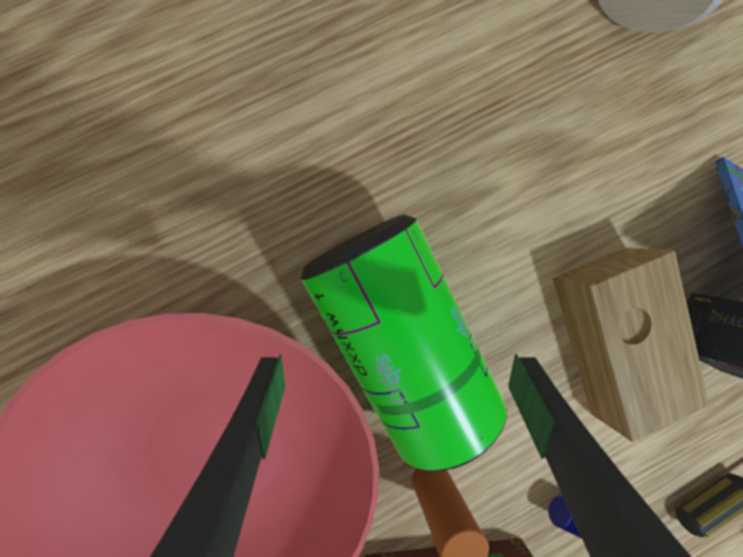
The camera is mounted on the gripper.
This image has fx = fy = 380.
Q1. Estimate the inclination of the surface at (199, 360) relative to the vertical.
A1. 60°.

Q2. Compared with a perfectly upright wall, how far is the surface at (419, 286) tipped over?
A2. 64°.

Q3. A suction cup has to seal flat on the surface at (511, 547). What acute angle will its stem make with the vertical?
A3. 90°.

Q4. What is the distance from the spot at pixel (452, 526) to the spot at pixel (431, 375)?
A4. 9.0 cm.

